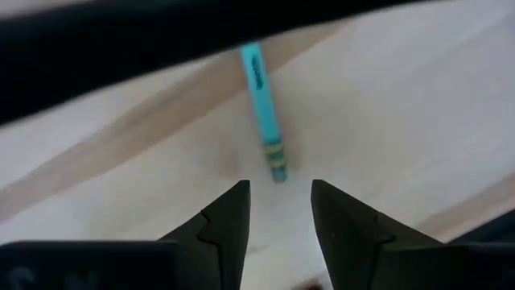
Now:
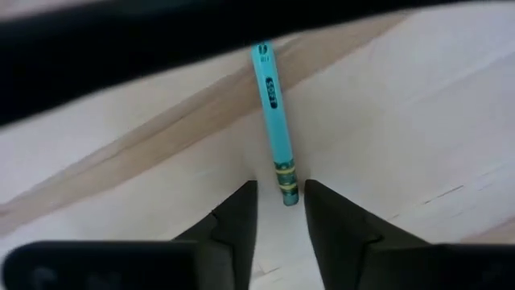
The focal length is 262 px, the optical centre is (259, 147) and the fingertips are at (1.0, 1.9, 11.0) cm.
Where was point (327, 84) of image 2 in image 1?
[310, 66]
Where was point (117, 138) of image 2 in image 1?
[108, 124]
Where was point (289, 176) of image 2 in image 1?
[277, 154]
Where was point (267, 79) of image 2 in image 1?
[253, 61]
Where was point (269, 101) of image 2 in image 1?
[255, 83]
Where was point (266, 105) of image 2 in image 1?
[252, 87]
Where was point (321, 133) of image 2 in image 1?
[307, 112]
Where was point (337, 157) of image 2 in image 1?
[324, 135]
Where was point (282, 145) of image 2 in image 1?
[269, 124]
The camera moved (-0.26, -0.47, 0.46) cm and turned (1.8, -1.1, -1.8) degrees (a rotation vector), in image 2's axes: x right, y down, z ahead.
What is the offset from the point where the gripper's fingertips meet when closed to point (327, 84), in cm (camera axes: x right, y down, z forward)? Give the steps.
In image 1: (310, 66)
Lens distortion: small, but the point shifts too little to triangulate reliably
Depth by eye ~ 9.9 cm
Right of the camera = (x - centre x) * depth / focal length = (327 - 259) * 9.9 / 262 = 2.6 cm
Down from the camera = (y - centre y) * depth / focal length = (84 - 147) * 9.9 / 262 = -2.4 cm
Offset = (right, down, depth) - fingertips = (2.6, -2.4, 9.9) - (1.0, 1.9, 11.0) = (1.6, -4.3, -1.1) cm
If I closed now, would that point be between the fingertips? no
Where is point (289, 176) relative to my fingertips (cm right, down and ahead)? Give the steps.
In image 1: (277, 154)
Lens distortion: small
Corrected for the turn = (277, 154) rotated by (-1.8, 1.1, 1.8) degrees = (282, 163)
Shift in y = 163 - 176 = -13 px
Pixels from centre = 163 - 147 = 16 px
Depth = (focal length * move down - pixels from centre * move ahead) / shift = (262 * (-0.47) - 16 * 0.46) / (-13) = (-123.14 - 7.36) / (-13) = -130.5 / (-13) = 10.0 cm
Right of the camera = (x - centre x) * depth / focal length = (289 - 259) * 10.0 / 262 = 1.1 cm
Down from the camera = (y - centre y) * depth / focal length = (176 - 147) * 10.0 / 262 = 1.1 cm
Offset = (right, down, depth) - fingertips = (1.1, 1.1, 10.0) - (1.0, 1.9, 11.0) = (0.1, -0.8, -1.0) cm
If I closed now, would that point be between the fingertips? maybe
